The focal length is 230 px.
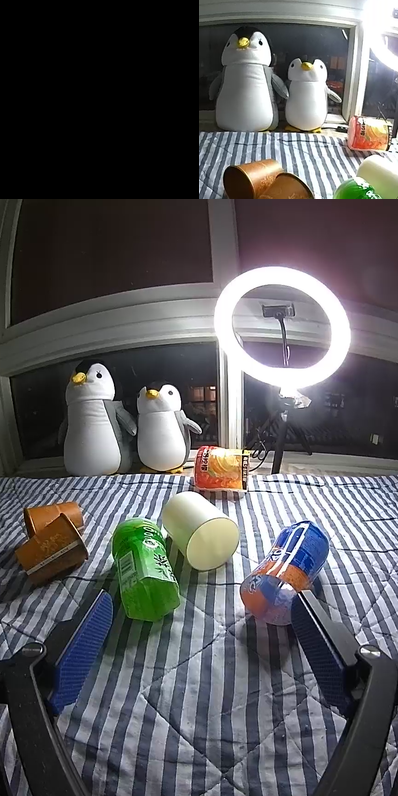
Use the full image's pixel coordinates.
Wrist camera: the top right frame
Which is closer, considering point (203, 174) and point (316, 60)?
point (203, 174)

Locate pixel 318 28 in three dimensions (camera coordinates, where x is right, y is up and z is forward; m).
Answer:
(0.065, 0.227, 0.706)

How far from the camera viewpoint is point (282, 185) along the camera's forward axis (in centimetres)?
30.2

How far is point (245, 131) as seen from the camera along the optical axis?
609 mm

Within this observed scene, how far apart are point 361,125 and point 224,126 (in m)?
0.362

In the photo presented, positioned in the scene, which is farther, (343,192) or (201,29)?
(201,29)

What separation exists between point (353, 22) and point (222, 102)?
1.467 feet

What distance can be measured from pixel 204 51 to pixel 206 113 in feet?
0.694

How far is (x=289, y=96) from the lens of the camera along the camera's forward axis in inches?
25.82

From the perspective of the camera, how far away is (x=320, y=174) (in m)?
0.447

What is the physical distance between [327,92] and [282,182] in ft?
1.308

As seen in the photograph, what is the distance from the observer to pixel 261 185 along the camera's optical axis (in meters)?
0.327

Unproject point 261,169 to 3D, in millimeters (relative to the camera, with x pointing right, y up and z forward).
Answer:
(-58, -110, 349)

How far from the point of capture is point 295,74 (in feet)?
2.099

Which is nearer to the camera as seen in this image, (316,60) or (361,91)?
(316,60)

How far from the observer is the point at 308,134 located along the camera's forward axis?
609mm

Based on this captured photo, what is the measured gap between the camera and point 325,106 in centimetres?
67.2
